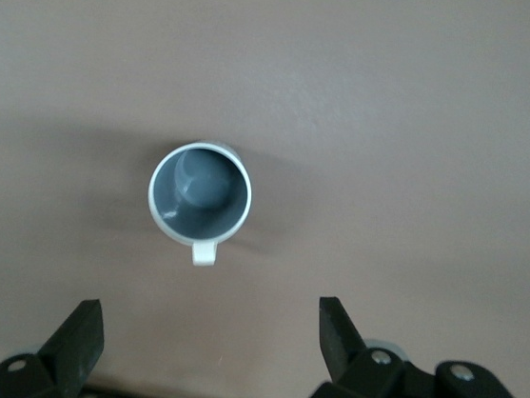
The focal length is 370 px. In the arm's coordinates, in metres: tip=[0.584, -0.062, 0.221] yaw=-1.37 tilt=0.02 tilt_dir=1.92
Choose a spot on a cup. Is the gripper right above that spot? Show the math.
Cup: pixel (201, 194)
Where the gripper would land: (226, 208)
Gap right in the image ≈ -0.025 m
Gap up in the image ≈ 0.010 m
Image right, in the arm's axes = (cos(yaw), sin(yaw)) = (cos(-1.37), sin(-1.37)) = (0.199, -0.980)
Image up, in the arm's axes = (-sin(yaw), cos(yaw)) = (0.980, 0.199)
Move = gap right × image right + gap up × image up = -0.025 × (0.199, -0.980) + 0.010 × (0.980, 0.199) = (0.005, 0.026) m
Target = tip + move = (0.584, -0.062) + (0.005, 0.026) = (0.589, -0.036) m
Distance to move = √(0.005² + 0.026²) = 0.026 m
Lined up (within 0.02 m)? 0.026 ≥ 0.02, so no
